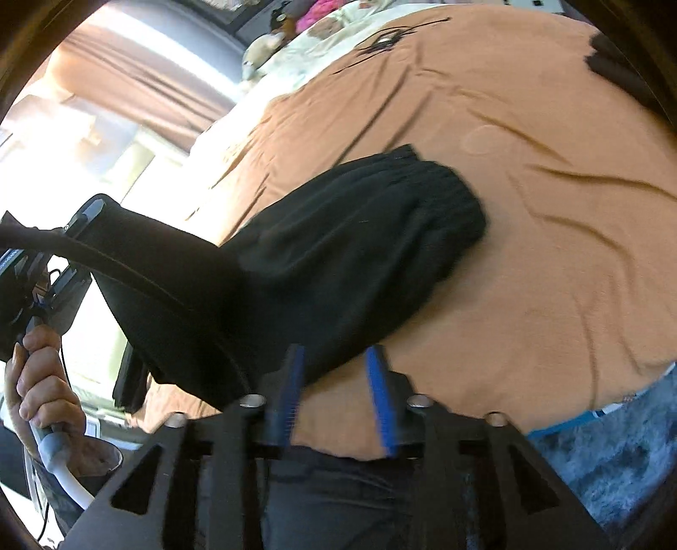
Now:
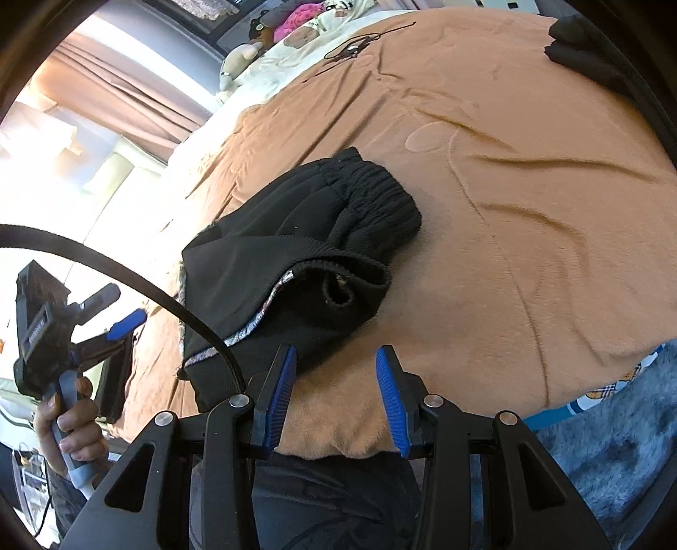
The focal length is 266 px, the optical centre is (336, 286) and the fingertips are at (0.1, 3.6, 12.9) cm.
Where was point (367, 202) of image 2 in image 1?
[441, 203]
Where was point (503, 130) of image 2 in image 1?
[557, 141]
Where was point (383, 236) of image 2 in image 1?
[457, 239]
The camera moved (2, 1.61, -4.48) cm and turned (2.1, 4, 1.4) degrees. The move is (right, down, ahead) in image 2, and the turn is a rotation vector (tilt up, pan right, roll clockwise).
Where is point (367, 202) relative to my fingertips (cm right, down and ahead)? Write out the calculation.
Same point in image 1: (441, 203)
Lens distortion: too large to triangulate
Depth by eye: about 16.1 cm
Right of the camera: about 2.0 cm
Down from the camera: about -5.4 cm
Offset = (right, down, depth) - fingertips = (2.0, -5.4, 16.1) - (0.1, 3.6, 12.9) = (1.9, -9.0, 3.2) cm
Between the fingers? no
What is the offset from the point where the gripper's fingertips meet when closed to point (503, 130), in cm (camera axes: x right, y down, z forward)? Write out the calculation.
Same point in image 1: (557, 141)
Lens distortion: too large to triangulate
Depth by eye: about 14.7 cm
Right of the camera: about 12.8 cm
Down from the camera: about -12.0 cm
Offset = (right, down, depth) - fingertips = (12.8, -12.0, 14.7) - (0.1, 3.6, 12.9) = (12.7, -15.6, 1.8) cm
Between the fingers? no
